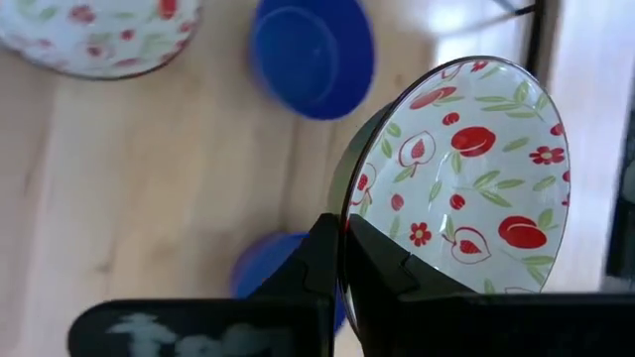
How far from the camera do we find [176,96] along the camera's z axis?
0.249m

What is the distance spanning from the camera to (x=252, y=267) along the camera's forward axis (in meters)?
0.294

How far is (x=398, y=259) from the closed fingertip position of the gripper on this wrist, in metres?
0.036

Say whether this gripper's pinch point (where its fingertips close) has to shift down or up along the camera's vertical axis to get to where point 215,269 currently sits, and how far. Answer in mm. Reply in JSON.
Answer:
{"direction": "down", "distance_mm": 59}

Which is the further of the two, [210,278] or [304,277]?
[210,278]

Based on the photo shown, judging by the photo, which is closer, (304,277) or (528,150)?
(304,277)

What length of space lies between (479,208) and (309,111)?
183mm

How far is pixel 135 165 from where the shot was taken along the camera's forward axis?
23.7 cm

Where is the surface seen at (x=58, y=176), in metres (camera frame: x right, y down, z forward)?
(-0.172, -0.002, 0.213)

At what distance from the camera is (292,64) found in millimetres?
301

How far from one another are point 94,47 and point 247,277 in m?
0.211

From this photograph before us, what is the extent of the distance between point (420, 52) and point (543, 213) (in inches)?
11.72

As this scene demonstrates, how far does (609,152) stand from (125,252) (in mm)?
963

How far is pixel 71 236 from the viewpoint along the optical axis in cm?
21.9

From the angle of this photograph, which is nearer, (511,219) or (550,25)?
(511,219)

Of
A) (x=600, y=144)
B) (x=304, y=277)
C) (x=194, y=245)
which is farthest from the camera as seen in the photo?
(x=600, y=144)

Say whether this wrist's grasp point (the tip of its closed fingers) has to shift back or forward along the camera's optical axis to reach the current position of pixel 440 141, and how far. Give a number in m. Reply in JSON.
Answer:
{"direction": "forward", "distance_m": 0.037}

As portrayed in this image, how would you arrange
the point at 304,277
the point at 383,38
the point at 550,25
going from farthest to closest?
the point at 550,25 → the point at 383,38 → the point at 304,277

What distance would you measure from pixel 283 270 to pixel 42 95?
23.0 centimetres

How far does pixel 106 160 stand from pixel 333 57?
219 mm

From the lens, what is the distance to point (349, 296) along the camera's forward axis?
9.6 centimetres

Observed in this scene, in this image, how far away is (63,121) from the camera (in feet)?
0.697

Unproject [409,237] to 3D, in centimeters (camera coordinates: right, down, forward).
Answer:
(4.4, 2.8, 15.2)

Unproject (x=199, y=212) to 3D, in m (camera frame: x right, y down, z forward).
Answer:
(-0.095, 0.028, 0.265)

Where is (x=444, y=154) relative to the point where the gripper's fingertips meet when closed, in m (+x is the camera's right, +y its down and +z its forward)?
(0.050, -0.030, 0.041)

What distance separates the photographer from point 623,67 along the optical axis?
0.730 metres

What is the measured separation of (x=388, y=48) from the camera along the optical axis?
36.6 centimetres
